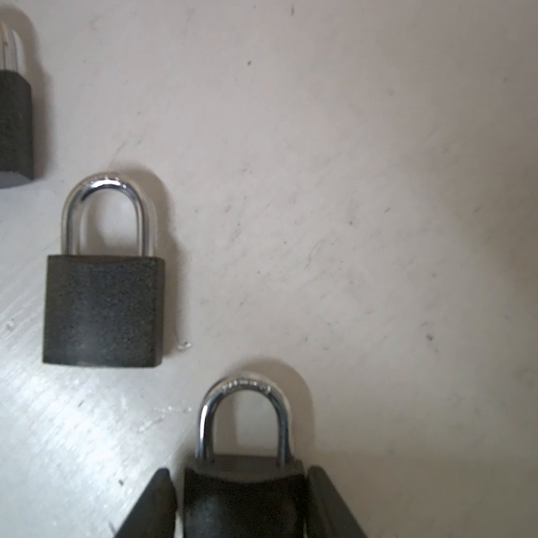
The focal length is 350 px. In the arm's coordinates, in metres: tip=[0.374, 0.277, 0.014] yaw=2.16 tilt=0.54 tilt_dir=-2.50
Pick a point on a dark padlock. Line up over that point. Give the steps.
Dark padlock: pixel (243, 492)
Where the gripper would land: (236, 487)
Error right in the image ≈ 0.002 m
Error up in the image ≈ 0.002 m
Image right, in the arm's axes = (cos(yaw), sin(yaw)) = (cos(2.16), sin(2.16)) = (-0.556, 0.831)
Image up, in the arm's axes = (-sin(yaw), cos(yaw)) = (-0.831, -0.556)
Move = error right * image right + error up * image up = 0.002 * (-0.556, 0.831) + 0.002 * (-0.831, -0.556) = (-0.003, 0.001) m
Target = tip + move = (0.374, 0.277) + (-0.003, 0.001) = (0.371, 0.278) m
Distance to move = sqrt((-0.003)^2 + 0.001^2) = 0.003 m
Already lined up (within 0.02 m)? 0.003 < 0.02, so yes
